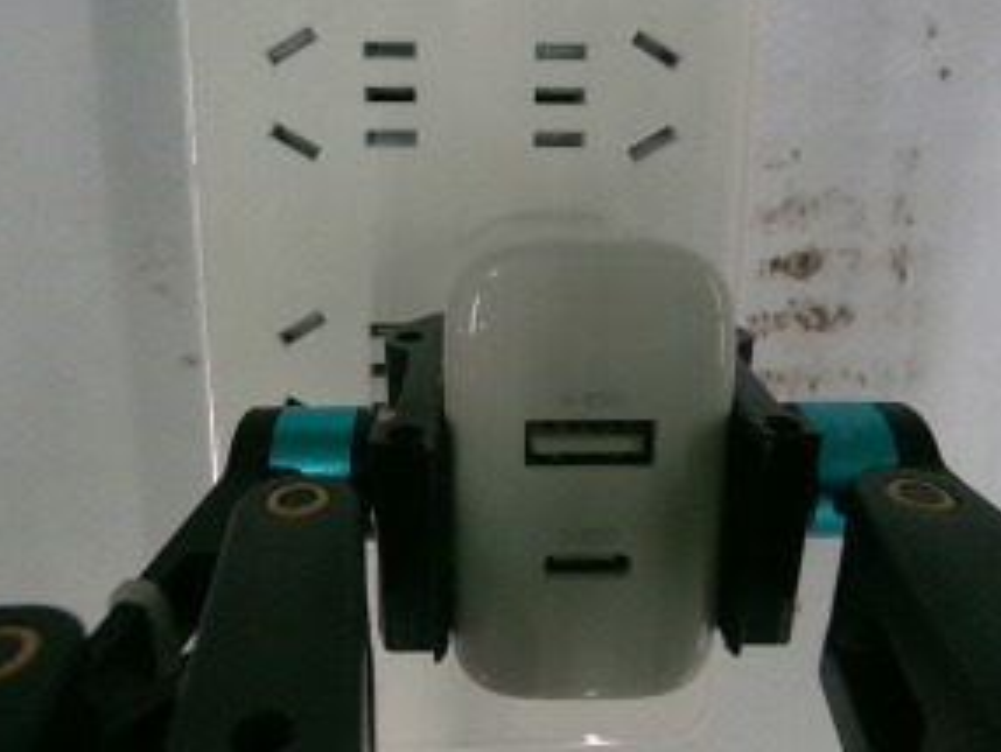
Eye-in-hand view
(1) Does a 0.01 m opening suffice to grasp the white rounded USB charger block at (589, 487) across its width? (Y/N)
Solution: N
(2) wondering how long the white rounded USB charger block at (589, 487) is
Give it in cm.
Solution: 5.2
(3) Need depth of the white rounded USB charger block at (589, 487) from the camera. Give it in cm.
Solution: 8.3
